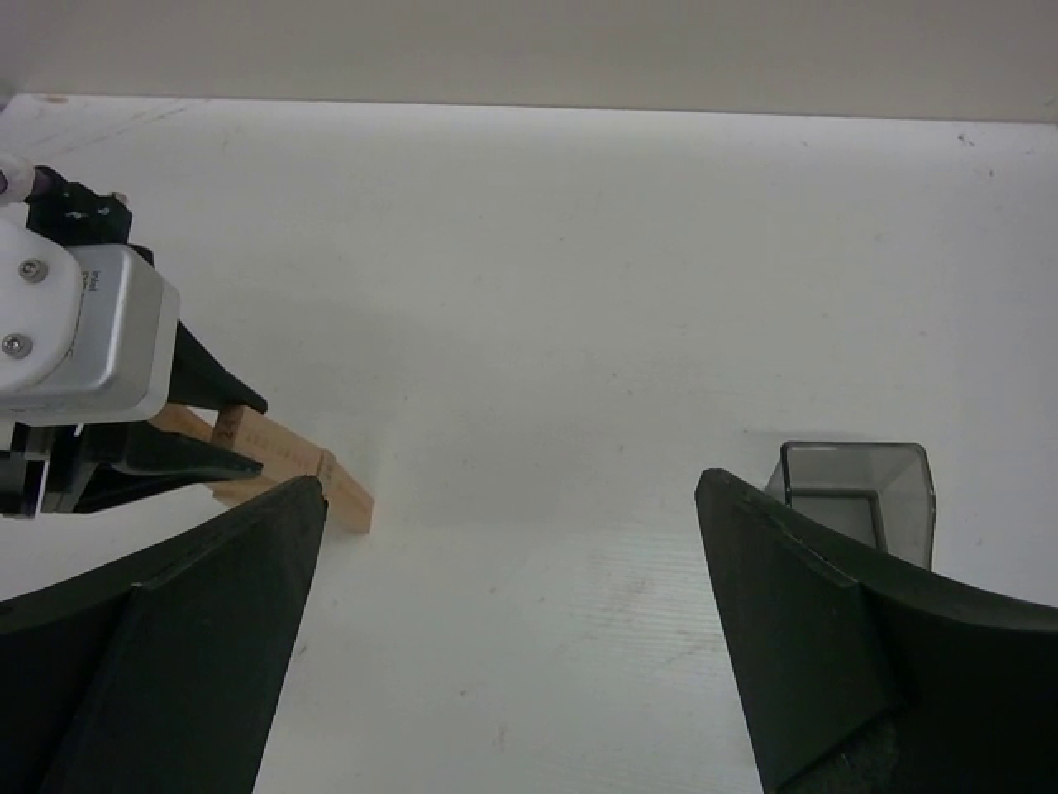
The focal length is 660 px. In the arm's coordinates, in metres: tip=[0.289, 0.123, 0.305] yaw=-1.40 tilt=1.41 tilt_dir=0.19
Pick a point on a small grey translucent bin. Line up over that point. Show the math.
Small grey translucent bin: pixel (868, 492)
Spot straight below the gripper: (580, 673)
Gap right in the image ~ 0.190 m
Gap up in the image ~ 0.102 m
Image right, in the arm's axes = (cos(yaw), sin(yaw)) = (cos(-1.40), sin(-1.40)) = (0.170, -0.985)
Image up, in the arm's axes = (-sin(yaw), cos(yaw)) = (0.985, 0.170)
Move = gap right * image right + gap up * image up = 0.190 * (0.170, -0.985) + 0.102 * (0.985, 0.170) = (0.133, -0.170) m
Goal = tip + move = (0.289, 0.123) + (0.133, -0.170) = (0.422, -0.047) m
Distance to move = sqrt(0.133**2 + (-0.170)**2) = 0.216 m
Lined up before moving (within 0.02 m)? 0.216 >= 0.02, so no
